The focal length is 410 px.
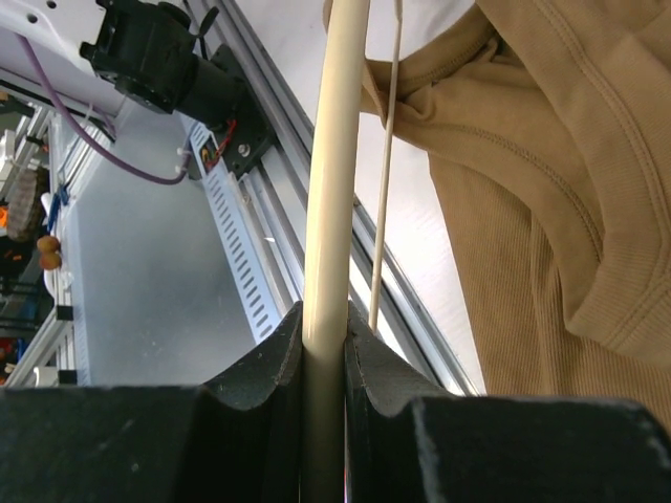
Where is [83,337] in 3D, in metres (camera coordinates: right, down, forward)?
(-0.404, 0.133, 0.652)

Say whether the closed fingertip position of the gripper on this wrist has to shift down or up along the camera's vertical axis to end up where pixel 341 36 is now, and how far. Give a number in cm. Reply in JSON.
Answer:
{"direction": "up", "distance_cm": 8.4}

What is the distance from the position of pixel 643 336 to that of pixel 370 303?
0.17m

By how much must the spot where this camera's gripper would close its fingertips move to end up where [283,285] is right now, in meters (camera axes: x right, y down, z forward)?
(-0.043, 0.007, 0.220)

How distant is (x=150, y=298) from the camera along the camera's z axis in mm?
527

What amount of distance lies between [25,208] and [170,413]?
6.765 ft

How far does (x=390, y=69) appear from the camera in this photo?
0.873 feet

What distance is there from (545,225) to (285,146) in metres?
0.27

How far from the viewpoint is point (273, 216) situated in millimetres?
398

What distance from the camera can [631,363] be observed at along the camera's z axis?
184 millimetres

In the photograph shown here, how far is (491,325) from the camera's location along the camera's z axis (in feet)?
0.77

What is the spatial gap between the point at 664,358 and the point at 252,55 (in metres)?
0.50

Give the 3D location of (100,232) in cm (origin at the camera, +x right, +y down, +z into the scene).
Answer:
(-39.7, -3.9, 68.8)

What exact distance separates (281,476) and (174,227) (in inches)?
19.76

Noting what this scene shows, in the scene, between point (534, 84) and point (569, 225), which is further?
point (534, 84)

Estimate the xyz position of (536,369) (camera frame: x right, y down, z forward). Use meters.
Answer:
(0.105, 0.060, 0.212)

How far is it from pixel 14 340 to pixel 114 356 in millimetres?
3040

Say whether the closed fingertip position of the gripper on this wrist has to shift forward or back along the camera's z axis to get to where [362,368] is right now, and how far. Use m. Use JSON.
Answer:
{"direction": "back", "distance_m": 0.061}

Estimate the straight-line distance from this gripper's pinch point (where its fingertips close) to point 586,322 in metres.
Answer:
0.11

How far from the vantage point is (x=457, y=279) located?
266 millimetres

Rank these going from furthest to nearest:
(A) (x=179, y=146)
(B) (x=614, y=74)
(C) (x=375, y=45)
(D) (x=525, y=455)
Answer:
(A) (x=179, y=146)
(C) (x=375, y=45)
(B) (x=614, y=74)
(D) (x=525, y=455)

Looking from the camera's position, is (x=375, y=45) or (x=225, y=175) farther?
(x=225, y=175)

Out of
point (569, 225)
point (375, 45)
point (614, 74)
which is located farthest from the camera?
point (375, 45)

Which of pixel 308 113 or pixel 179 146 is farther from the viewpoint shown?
pixel 179 146

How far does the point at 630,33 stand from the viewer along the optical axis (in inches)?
7.62

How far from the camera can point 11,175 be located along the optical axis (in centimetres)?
118.8

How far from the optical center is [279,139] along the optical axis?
16.46 inches
